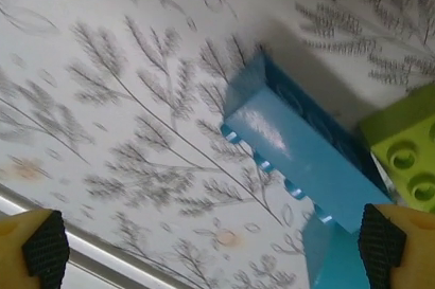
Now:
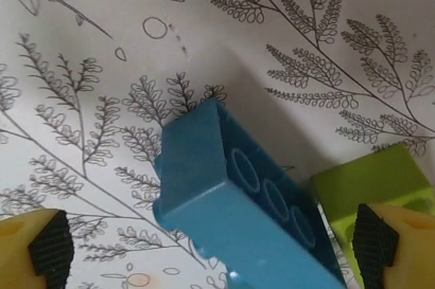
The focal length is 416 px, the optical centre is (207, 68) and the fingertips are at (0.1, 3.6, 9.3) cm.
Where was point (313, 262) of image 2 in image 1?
[358, 172]
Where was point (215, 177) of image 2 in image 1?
[258, 88]
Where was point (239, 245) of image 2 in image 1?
[285, 149]
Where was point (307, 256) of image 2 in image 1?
[351, 167]
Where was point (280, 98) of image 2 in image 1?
[314, 48]
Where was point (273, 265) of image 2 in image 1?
[320, 172]
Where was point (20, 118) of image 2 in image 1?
[127, 81]
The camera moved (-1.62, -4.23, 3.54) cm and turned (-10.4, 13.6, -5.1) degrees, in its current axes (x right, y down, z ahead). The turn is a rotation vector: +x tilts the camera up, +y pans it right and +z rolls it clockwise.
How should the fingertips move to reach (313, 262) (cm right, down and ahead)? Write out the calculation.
Same point in image 1: (358, 172)
Lens distortion: small
With the camera's turn undone = (358, 172) rotated by (10.4, -13.6, 5.1) degrees = (245, 99)
Parallax in y = 99 - 262 = -163 px
Pixels from centre = 99 - 68 = 31 px
Depth = (focal length * move down - pixels from centre * move ahead) / parallax = (416 * (-4.23) - 31 * 3.54) / (-163) = (-1759.68 - 109.74) / (-163) = -1869.42 / (-163) = 11.5 cm
Right of the camera = (x - centre x) * depth / focal length = (313 - 207) * 11.5 / 416 = 2.9 cm
Down from the camera = (y - centre y) * depth / focal length = (262 - 68) * 11.5 / 416 = 5.4 cm
From the fingertips = (right, down, depth) - fingertips = (2.9, 5.4, 11.5) - (0.1, 3.6, 9.3) = (2.8, 1.8, 2.2) cm
Between the fingers? no
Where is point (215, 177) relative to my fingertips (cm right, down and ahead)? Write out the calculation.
Same point in image 1: (258, 88)
Lens distortion: small
With the camera's turn undone = (258, 88) rotated by (10.4, -13.6, 5.1) degrees = (160, 12)
Parallax in y = 12 - 177 = -165 px
Pixels from centre = 12 - 68 = -56 px
Depth = (focal length * move down - pixels from centre * move ahead) / parallax = (416 * (-4.23) - (-56) * 3.54) / (-165) = (-1759.68 - (-198.24)) / (-165) = -1561.44 / (-165) = 9.5 cm
Right of the camera = (x - centre x) * depth / focal length = (215 - 207) * 9.5 / 416 = 0.2 cm
Down from the camera = (y - centre y) * depth / focal length = (177 - 68) * 9.5 / 416 = 2.5 cm
From the fingertips = (right, down, depth) - fingertips = (0.2, 2.5, 9.5) - (0.1, 3.6, 9.3) = (0.1, -1.1, 0.2) cm
Between the fingers? maybe
